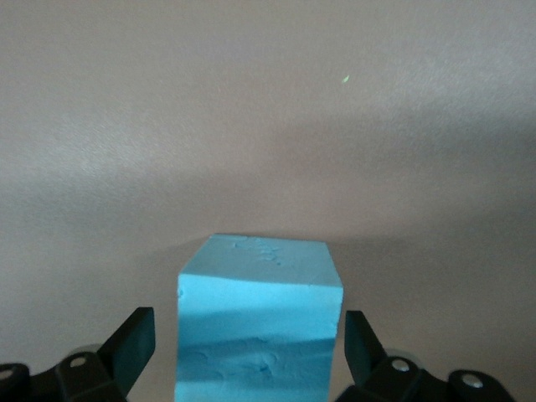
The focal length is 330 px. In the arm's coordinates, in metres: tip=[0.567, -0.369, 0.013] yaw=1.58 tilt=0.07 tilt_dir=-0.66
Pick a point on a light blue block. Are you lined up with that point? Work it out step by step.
Light blue block: pixel (260, 322)
Where the gripper would land: (250, 327)
Gap right in the image ~ 0.008 m
Gap up in the image ~ 0.023 m
Image right, in the arm's axes = (cos(yaw), sin(yaw)) = (cos(1.58), sin(1.58)) = (-0.009, 1.000)
Image up, in the arm's axes = (-sin(yaw), cos(yaw)) = (-1.000, -0.009)
Move = gap right * image right + gap up * image up = 0.008 * (-0.009, 1.000) + 0.023 * (-1.000, -0.009) = (-0.023, 0.008) m
Goal = tip + move = (0.567, -0.369) + (-0.023, 0.008) = (0.544, -0.361) m
Length of the move = sqrt((-0.023)**2 + 0.008**2) = 0.024 m
Lined up (within 0.02 m)? 0.024 >= 0.02, so no
